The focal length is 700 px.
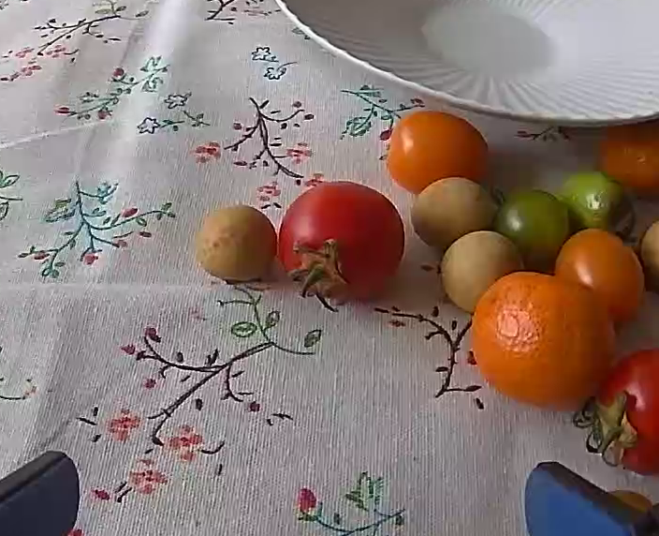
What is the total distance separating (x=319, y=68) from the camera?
0.296m

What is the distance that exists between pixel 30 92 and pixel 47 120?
0.026 meters

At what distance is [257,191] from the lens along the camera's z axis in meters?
0.259

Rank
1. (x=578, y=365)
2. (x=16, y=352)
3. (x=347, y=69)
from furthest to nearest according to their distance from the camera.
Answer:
(x=347, y=69) > (x=16, y=352) > (x=578, y=365)

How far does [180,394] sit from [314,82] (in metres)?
0.151

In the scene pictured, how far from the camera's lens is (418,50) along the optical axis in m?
0.300

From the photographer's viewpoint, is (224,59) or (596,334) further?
(224,59)

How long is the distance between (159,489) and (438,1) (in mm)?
269

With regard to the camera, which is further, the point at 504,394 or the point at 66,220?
the point at 66,220

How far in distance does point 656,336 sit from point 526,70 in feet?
0.471

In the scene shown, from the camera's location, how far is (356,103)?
0.933 feet

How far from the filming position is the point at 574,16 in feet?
1.065

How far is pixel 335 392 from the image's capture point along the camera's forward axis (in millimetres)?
206

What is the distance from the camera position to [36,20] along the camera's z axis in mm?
338

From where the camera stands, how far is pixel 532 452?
19.4 centimetres

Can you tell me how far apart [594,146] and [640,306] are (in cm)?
8.4

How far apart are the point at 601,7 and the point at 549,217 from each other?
0.165 m

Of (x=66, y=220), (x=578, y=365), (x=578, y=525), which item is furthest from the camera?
(x=66, y=220)

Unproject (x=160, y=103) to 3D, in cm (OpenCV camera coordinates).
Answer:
(-7.1, -7.0, 28.4)

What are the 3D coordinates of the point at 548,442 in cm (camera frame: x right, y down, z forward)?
(6.5, 5.1, 19.6)

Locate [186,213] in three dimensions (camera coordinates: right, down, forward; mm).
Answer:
(-52, -20, 250)

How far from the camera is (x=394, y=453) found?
7.61 inches

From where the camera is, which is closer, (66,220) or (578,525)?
(578,525)
